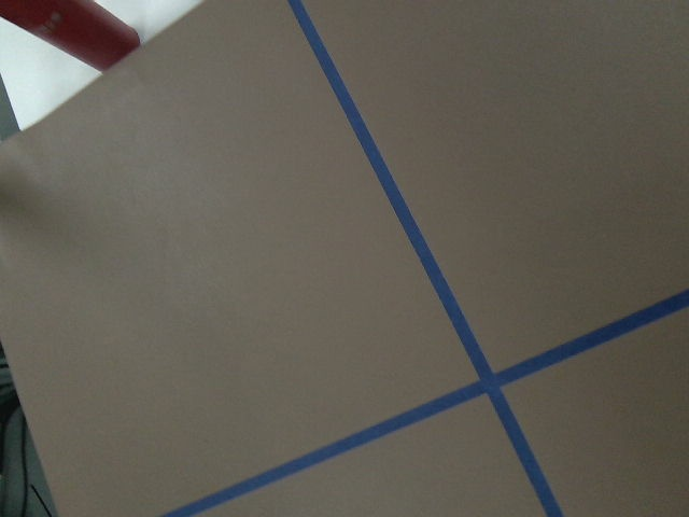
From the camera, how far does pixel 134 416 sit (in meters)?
0.388

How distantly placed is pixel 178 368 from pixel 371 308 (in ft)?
0.513

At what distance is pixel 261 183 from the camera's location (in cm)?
37.1

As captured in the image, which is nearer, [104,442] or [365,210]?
[365,210]

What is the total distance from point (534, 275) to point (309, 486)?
22.0cm

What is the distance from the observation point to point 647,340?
327mm

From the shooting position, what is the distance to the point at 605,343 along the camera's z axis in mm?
331

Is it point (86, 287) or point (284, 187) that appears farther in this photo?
point (86, 287)

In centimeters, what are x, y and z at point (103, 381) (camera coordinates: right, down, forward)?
(-18.9, 9.4, 39.3)

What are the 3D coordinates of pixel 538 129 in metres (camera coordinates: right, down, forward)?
(0.131, -0.089, 0.338)

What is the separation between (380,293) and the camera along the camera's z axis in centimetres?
35.6

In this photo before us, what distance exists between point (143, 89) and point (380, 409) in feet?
0.989

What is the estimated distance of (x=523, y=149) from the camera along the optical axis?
0.340 metres

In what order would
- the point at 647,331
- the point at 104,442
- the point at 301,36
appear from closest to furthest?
the point at 647,331, the point at 301,36, the point at 104,442

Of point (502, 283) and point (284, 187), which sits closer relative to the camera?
point (502, 283)

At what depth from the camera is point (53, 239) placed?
40.0 centimetres

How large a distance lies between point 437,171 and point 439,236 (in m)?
0.045

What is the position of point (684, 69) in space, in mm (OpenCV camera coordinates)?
(220, -125, 323)

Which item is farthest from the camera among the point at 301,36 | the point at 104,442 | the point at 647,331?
the point at 104,442

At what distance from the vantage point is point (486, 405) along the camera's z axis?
1.129ft

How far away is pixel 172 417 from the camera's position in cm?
38.3

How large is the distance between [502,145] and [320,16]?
16.2cm

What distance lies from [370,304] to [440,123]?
0.446ft
